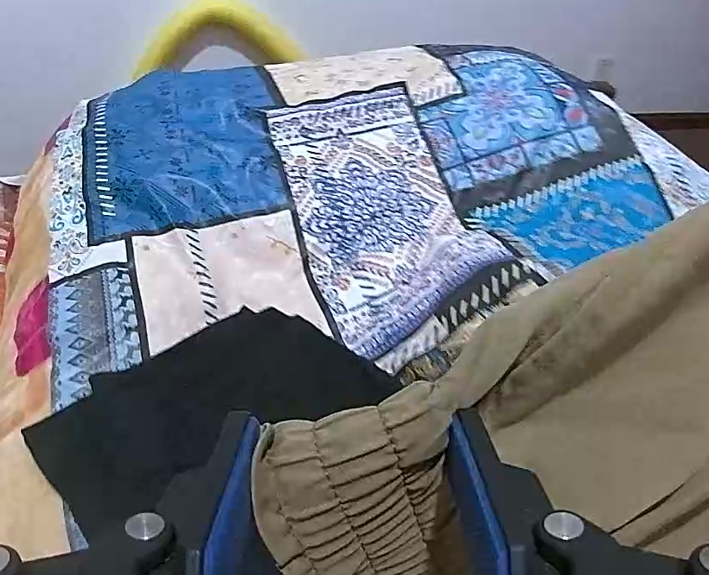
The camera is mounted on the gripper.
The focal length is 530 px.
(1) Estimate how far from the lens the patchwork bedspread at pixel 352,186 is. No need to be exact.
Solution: around 0.54 metres
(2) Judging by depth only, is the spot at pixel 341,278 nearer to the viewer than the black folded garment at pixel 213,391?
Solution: nope
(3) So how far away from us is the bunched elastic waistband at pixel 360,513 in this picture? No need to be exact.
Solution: around 0.11 metres
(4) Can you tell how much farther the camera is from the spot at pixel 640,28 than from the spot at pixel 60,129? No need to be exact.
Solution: around 0.91 metres
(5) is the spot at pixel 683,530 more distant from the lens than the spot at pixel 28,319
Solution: nope
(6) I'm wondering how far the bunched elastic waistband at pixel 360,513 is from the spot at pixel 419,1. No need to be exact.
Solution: around 1.42 metres
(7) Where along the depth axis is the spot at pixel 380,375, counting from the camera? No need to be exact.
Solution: around 0.39 metres
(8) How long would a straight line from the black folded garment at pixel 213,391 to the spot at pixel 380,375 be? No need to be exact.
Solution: around 0.13 metres
